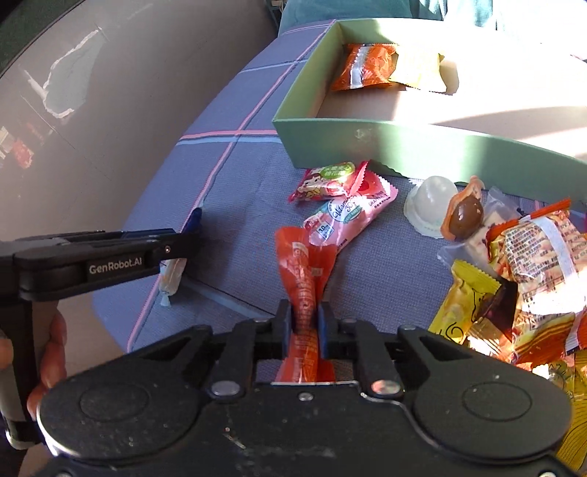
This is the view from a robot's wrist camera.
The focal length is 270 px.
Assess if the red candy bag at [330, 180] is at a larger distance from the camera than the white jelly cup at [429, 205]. Yes
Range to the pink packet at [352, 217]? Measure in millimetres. 193 millimetres from the camera.
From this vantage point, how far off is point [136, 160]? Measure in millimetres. It's 724 millimetres away.
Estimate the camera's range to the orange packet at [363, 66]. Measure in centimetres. Estimated at 25.8 centimetres.
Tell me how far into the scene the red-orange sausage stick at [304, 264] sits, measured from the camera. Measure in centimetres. Roughly 14.2 centimetres from the viewpoint.
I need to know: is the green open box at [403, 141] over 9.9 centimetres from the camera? Yes
